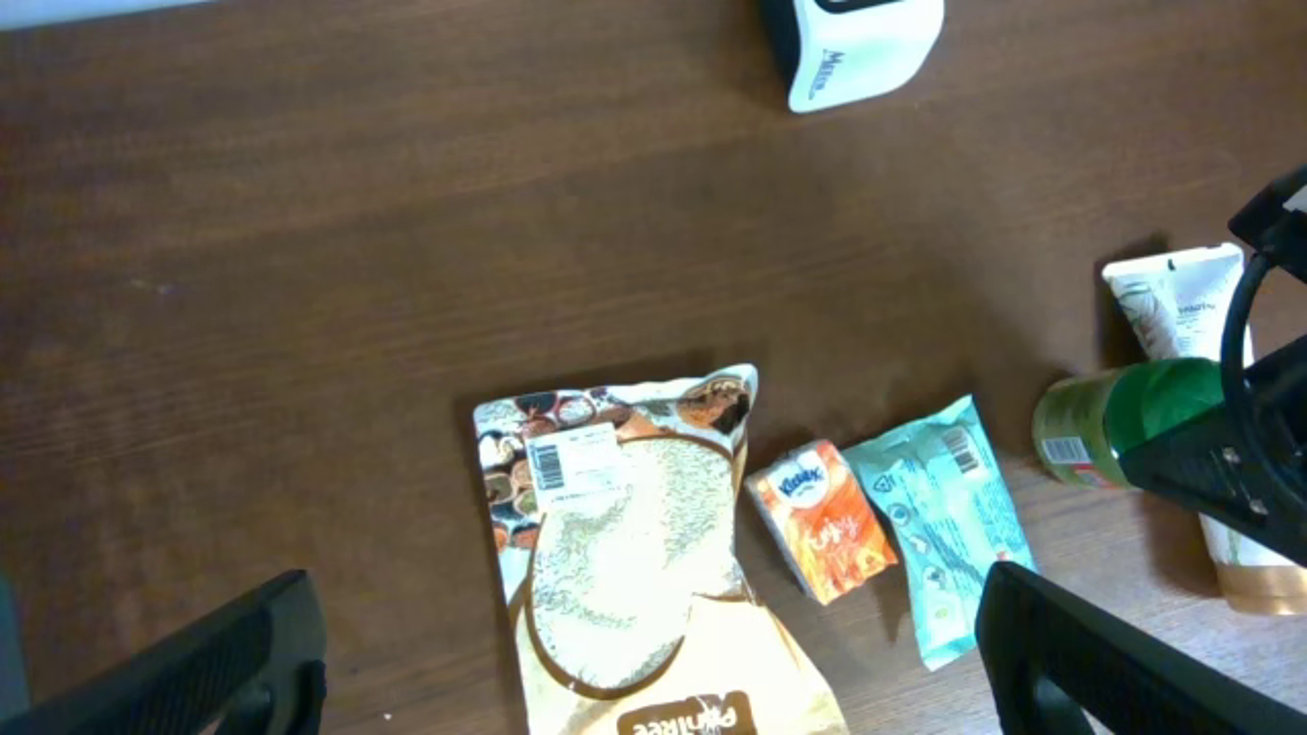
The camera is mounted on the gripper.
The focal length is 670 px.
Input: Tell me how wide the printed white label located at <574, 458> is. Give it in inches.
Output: 1.9
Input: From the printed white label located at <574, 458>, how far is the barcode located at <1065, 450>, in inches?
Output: 10.7
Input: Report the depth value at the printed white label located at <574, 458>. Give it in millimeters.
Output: 357
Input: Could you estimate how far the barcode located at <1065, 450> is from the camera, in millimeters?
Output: 368
